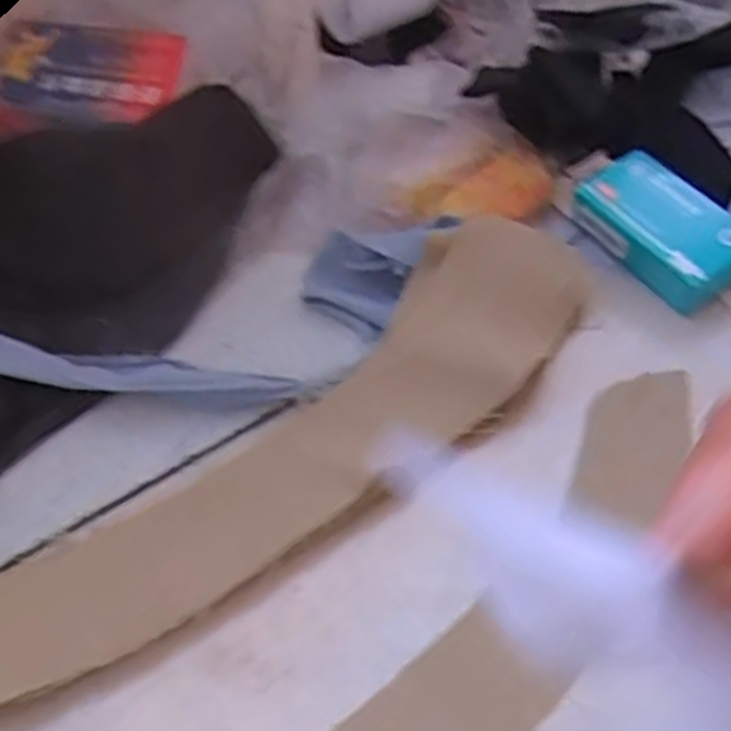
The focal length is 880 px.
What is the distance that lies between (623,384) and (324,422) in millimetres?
169

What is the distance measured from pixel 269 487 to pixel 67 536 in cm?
10.3

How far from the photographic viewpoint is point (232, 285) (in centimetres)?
55.0

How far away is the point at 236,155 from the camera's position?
54.4 centimetres

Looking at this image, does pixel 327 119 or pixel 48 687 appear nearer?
pixel 48 687

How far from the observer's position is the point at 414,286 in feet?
1.681

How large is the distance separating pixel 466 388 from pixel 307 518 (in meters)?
0.114

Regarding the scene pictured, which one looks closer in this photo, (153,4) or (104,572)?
(104,572)

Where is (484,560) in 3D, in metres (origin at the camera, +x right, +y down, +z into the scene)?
(0.060, 0.098, 0.439)

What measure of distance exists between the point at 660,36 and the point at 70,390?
421 millimetres

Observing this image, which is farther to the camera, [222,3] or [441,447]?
[222,3]

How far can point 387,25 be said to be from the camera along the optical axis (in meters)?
0.641

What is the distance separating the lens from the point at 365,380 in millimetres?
480

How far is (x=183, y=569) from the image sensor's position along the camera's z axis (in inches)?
16.51

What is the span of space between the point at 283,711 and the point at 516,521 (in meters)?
0.150

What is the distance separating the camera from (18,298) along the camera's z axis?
53.3cm

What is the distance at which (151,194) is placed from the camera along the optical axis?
0.548m

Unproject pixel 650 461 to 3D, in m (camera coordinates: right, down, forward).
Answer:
(0.149, 0.050, 0.459)

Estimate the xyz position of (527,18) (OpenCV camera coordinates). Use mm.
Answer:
(100, -215, 557)

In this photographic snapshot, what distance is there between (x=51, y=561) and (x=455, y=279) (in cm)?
26.1

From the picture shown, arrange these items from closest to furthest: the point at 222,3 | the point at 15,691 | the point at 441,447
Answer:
the point at 15,691
the point at 441,447
the point at 222,3

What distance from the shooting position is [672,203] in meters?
0.537

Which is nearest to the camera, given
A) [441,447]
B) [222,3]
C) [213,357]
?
[441,447]
